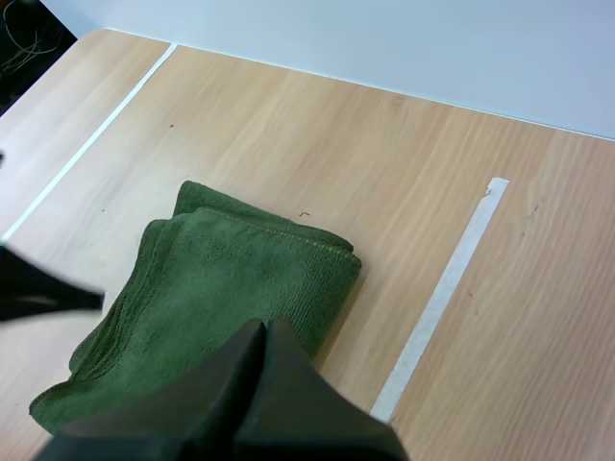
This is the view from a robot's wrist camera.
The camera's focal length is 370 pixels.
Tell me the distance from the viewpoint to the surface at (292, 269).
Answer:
Depth: 260 millimeters.
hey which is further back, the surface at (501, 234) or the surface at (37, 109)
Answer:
My answer is the surface at (37, 109).
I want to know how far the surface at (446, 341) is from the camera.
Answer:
Approximately 242 millimeters.
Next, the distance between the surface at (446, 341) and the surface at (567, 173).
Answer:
About 152 millimeters apart.
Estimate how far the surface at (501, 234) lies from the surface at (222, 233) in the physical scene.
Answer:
Roughly 208 millimeters in a straight line.
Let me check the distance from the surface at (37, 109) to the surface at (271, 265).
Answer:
Around 493 millimeters, point to point.
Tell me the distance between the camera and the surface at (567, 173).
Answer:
Somewhere near 267 millimeters.
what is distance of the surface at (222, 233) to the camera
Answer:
Looks like 297 millimeters.
